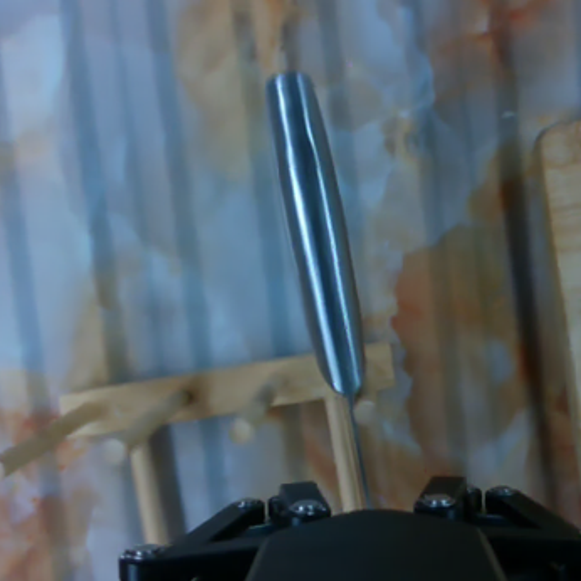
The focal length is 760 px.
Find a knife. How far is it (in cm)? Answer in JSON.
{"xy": [318, 242], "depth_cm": 26.9}
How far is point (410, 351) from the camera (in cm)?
37.3
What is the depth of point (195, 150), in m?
0.365
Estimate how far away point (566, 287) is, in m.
0.353
